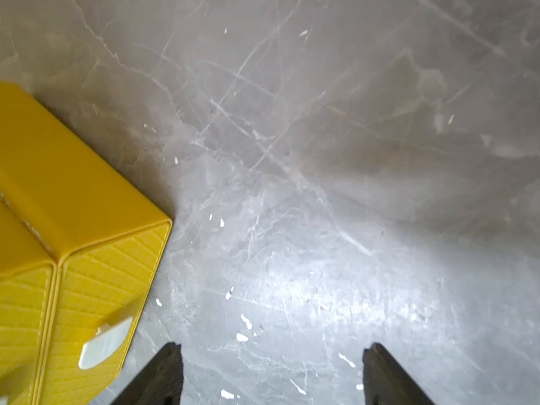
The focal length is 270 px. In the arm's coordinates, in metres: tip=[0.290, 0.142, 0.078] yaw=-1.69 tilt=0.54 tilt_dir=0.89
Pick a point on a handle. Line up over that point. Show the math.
Handle: pixel (101, 346)
Going straight down, the gripper lands at: (324, 274)
Error right in the picture ≈ -0.149 m
Error up in the picture ≈ -0.067 m
Picture right, in the arm's axes = (cos(yaw), sin(yaw)) = (cos(-1.69), sin(-1.69)) = (-0.119, -0.993)
Picture up, in the arm's axes = (-sin(yaw), cos(yaw)) = (0.993, -0.119)
Move = error right · picture right + error up · picture up = -0.149 · (-0.119, -0.993) + (-0.067) · (0.993, -0.119) = (-0.049, 0.156) m
Target = tip + move = (0.290, 0.142) + (-0.049, 0.156) = (0.241, 0.298) m
Length of the move = √((-0.049)² + 0.156²) = 0.164 m
Lined up before the move (within 0.02 m)? 0.164 ≥ 0.02, so no
